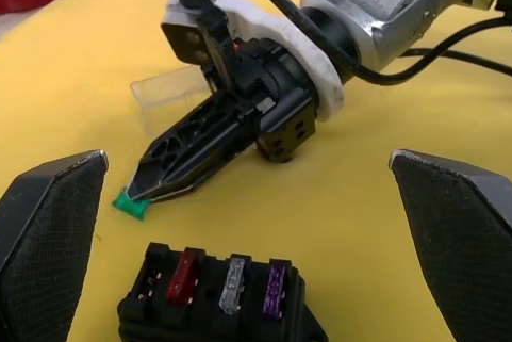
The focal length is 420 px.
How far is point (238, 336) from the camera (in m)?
0.138
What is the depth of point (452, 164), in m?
0.082
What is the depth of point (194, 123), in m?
0.217
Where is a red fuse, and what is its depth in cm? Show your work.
Location: (180, 277)
Edges: (174, 304), (197, 250)
Size in the image = sqrt((197 - 174)^2 + (304 - 250)^2) = 59 px
True size ≈ 2.1 cm
Distance = focal length * true size / size in the image = 420 * 2.1 / 59 = 14.9 cm
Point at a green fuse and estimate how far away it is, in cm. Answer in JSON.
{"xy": [128, 202], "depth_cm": 22.2}
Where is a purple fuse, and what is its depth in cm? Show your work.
Location: (274, 286)
Edges: (271, 318), (279, 260)
Size in the image = sqrt((279 - 271)^2 + (318 - 260)^2) = 59 px
True size ≈ 2.1 cm
Distance = focal length * true size / size in the image = 420 * 2.1 / 59 = 14.9 cm
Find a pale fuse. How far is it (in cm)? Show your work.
Location: (234, 281)
Edges: (227, 314), (241, 257)
Size in the image = sqrt((241 - 227)^2 + (314 - 257)^2) = 59 px
True size ≈ 2.1 cm
Distance = focal length * true size / size in the image = 420 * 2.1 / 59 = 14.9 cm
